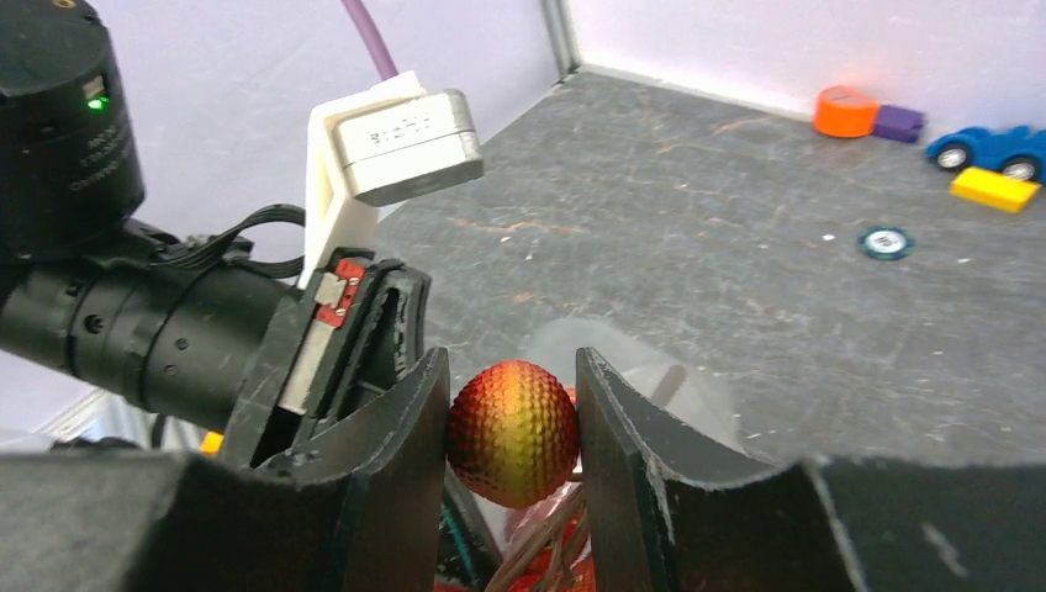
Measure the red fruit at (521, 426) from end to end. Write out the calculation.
Real size ~ 3.3 cm
Edges: (465, 483), (562, 386)
Apparent size = sqrt((562 - 465)**2 + (483 - 386)**2) = 137 px
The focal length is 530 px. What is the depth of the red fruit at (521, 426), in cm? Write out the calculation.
Depth = focal length * real size / apparent size = 530 * 3.3 / 137 = 12.8 cm
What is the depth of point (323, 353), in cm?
15.7
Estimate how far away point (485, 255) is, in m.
0.603
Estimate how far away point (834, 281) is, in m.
0.448
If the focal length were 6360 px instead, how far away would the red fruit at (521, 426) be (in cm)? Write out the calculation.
Depth = focal length * real size / apparent size = 6360 * 3.3 / 137 = 153.2 cm
